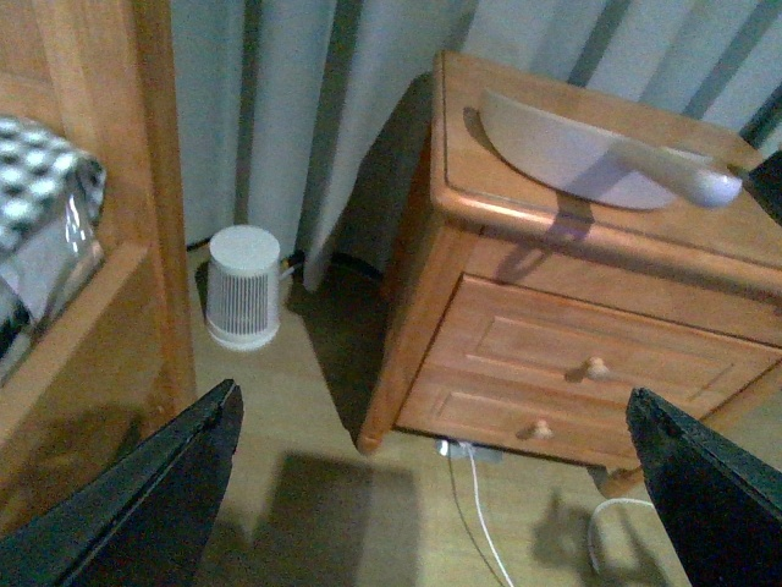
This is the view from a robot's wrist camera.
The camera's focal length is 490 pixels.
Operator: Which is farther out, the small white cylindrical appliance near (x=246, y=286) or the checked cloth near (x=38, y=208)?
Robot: the small white cylindrical appliance
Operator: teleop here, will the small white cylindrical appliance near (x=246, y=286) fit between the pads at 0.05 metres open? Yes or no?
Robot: no
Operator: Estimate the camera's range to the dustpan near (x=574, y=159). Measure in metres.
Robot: approximately 0.415 metres
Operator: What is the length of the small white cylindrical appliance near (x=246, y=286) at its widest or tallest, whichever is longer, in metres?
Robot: approximately 0.217 metres
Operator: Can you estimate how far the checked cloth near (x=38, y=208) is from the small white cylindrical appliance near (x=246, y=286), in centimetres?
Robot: approximately 46.1 centimetres
